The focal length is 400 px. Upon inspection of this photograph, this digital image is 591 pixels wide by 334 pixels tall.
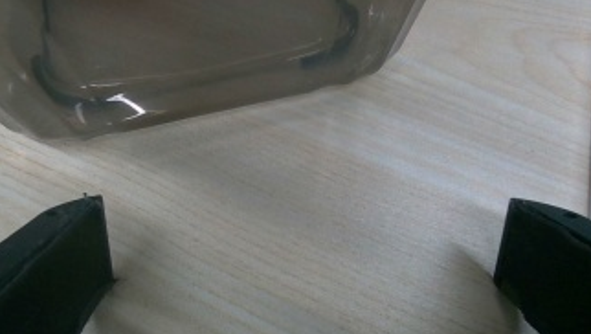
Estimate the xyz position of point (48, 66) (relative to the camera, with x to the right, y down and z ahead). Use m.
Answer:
(-0.077, -0.031, 0.119)

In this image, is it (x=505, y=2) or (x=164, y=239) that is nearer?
(x=164, y=239)

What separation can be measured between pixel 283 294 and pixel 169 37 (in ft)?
0.298

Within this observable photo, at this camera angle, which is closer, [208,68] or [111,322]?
[111,322]

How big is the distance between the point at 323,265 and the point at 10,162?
0.300 feet

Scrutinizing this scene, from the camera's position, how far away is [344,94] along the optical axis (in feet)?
0.411

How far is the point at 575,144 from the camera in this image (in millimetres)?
121

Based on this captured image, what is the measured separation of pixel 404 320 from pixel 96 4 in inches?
5.37

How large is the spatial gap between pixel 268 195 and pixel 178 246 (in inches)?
1.06

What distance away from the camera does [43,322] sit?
0.191 feet

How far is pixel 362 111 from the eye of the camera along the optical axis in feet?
0.402

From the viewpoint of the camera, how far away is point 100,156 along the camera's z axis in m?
0.109

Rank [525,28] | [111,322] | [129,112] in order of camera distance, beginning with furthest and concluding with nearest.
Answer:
1. [525,28]
2. [129,112]
3. [111,322]

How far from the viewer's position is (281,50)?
13.1 cm

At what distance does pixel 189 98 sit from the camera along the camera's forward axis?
0.119 metres

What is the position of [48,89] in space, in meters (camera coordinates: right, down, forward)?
(-0.073, -0.023, 0.113)

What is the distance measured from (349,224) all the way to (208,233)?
0.120 ft

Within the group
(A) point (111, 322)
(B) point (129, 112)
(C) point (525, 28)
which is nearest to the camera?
(A) point (111, 322)

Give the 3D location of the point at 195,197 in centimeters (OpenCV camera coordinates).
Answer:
(-2.7, 0.8, 10.5)

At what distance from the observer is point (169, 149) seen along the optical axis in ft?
0.367

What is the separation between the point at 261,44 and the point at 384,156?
0.055 m

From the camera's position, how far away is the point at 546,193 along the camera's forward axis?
112 mm
